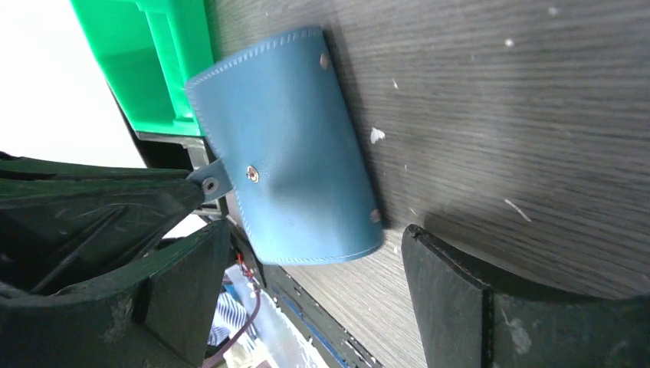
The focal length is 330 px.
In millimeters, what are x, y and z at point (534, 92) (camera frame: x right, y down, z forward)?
(57, -25, 87)

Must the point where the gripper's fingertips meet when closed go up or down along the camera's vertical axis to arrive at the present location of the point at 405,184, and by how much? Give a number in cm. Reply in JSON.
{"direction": "up", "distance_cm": 2.0}

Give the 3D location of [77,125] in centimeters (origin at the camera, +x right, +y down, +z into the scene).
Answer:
(-45.6, -11.8, 61.4)

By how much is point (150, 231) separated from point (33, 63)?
23.54 inches

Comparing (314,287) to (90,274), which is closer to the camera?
(90,274)

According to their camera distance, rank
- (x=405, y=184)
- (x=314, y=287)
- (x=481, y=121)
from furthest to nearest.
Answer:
(x=314, y=287), (x=405, y=184), (x=481, y=121)

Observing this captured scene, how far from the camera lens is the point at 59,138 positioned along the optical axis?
2.003 feet

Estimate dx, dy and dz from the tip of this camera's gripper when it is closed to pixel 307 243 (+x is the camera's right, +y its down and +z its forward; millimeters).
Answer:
(-3, 9, 12)

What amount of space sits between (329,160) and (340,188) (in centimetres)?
1.4

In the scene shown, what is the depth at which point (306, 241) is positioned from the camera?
6.32 inches

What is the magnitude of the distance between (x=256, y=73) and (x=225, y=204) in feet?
1.176

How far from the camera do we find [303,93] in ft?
0.461

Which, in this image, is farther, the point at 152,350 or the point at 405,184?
the point at 405,184

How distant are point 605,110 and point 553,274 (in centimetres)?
5.4

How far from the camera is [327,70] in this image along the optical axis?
14.4 cm

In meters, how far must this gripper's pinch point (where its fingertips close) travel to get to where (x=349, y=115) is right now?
0.056

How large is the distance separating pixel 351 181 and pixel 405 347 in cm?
12.6

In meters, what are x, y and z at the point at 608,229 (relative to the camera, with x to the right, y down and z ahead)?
(0.075, 0.011, 0.086)

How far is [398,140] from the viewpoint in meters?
0.138

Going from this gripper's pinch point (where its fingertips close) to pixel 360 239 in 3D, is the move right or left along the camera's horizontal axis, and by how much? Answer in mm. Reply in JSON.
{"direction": "right", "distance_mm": 22}

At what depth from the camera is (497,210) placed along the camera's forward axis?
111 mm

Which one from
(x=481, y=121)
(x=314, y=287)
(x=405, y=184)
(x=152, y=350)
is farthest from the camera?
(x=314, y=287)

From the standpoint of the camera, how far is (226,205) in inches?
18.77

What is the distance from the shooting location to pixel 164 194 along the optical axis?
0.158 metres

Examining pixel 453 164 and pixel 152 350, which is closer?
pixel 152 350

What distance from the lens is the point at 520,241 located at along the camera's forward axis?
0.109 m
